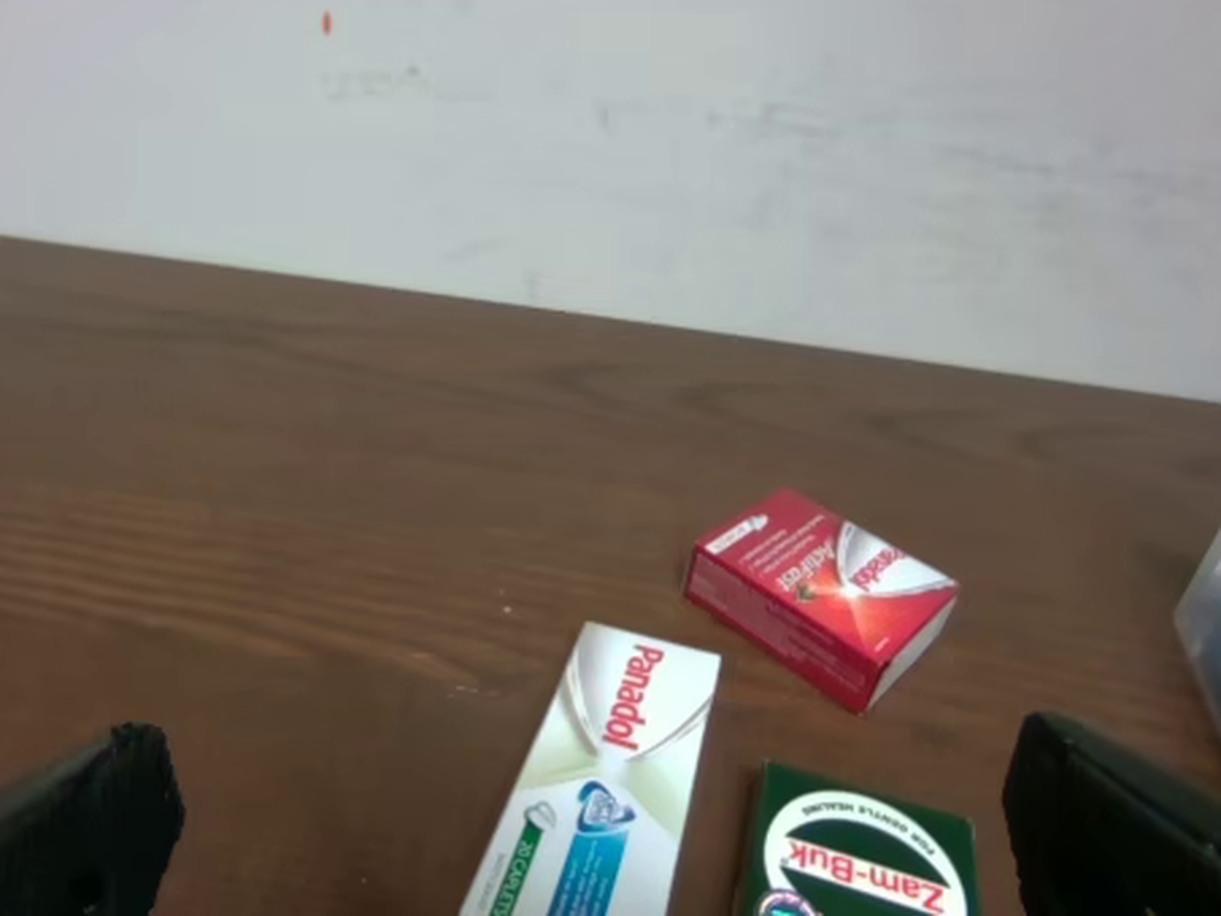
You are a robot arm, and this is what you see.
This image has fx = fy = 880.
1. the red Panadol box at [819, 590] how wide
8.8 cm
2. Looking at this photo, what's the depth of the white Panadol box at [574, 882]?
23.1 cm
